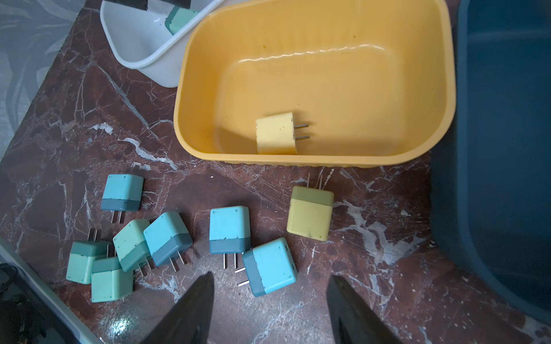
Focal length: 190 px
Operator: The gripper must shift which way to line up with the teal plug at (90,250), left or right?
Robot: left
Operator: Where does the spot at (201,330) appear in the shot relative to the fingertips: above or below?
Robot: below
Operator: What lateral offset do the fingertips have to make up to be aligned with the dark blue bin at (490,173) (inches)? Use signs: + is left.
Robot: -8.0
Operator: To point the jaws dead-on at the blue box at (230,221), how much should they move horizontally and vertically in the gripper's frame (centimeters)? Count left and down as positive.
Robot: [+4.3, +4.9]
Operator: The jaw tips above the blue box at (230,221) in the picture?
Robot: no
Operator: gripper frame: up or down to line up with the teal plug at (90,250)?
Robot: down
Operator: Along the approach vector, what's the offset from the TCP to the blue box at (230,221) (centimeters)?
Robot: 10.2
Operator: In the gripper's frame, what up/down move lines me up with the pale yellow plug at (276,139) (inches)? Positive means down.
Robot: -1.0
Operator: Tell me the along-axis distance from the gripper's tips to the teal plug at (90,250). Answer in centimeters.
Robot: 11.7
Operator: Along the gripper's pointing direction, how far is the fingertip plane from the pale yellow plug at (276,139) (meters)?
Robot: 0.139
